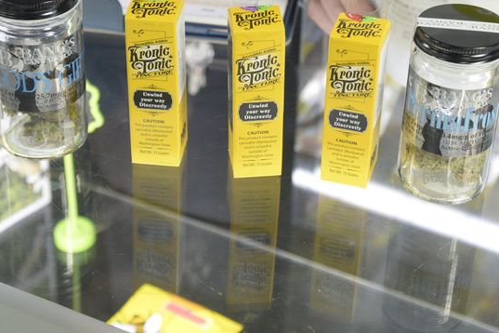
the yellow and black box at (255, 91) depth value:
0.783 meters
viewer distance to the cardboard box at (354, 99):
0.782 meters
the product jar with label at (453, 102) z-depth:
0.750 meters
